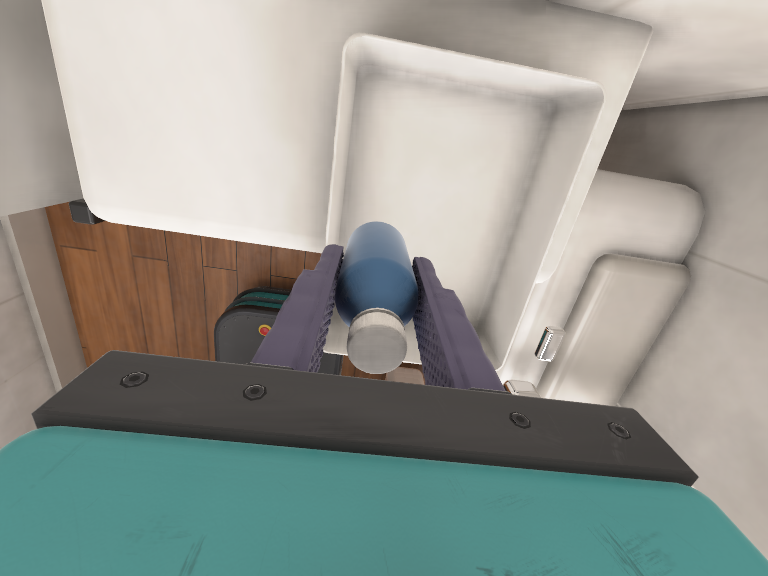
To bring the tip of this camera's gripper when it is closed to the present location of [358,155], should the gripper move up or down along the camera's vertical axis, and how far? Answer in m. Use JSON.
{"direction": "up", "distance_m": 0.132}

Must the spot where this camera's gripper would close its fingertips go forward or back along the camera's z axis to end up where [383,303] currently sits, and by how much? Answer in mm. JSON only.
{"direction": "back", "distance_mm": 63}

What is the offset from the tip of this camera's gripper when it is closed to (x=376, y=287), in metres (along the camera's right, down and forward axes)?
(0.001, 0.012, -0.058)

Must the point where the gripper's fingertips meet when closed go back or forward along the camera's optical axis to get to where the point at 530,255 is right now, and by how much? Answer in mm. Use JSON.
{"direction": "forward", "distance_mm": 145}

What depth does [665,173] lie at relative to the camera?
1.993ft

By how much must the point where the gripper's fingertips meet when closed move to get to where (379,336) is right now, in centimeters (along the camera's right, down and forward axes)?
(0.3, 3.1, -8.2)

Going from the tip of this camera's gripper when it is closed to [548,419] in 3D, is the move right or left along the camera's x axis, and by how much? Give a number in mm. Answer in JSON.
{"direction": "right", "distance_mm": 43}

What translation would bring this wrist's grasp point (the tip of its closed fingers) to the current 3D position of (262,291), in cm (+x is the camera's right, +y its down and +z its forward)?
(-48.4, 2.6, 111.7)

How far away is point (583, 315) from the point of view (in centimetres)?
56.6

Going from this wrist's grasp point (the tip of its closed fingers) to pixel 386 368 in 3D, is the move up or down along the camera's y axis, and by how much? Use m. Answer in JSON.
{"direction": "down", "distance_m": 0.044}

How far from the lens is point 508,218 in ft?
1.280

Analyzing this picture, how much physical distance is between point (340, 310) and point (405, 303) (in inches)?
1.30

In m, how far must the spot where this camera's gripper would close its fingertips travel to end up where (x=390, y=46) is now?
0.188

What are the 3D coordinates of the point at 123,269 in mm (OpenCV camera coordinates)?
(-1094, -78, 1384)

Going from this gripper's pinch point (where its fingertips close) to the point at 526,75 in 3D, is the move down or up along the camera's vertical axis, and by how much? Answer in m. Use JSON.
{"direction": "up", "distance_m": 0.165}

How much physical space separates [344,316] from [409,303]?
0.105 feet

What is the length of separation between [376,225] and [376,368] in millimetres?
118

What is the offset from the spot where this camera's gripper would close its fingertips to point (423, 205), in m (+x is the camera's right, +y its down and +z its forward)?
(0.050, -0.083, 0.174)

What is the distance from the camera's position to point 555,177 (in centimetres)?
32.5

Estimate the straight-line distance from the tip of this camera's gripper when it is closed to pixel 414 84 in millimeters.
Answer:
231
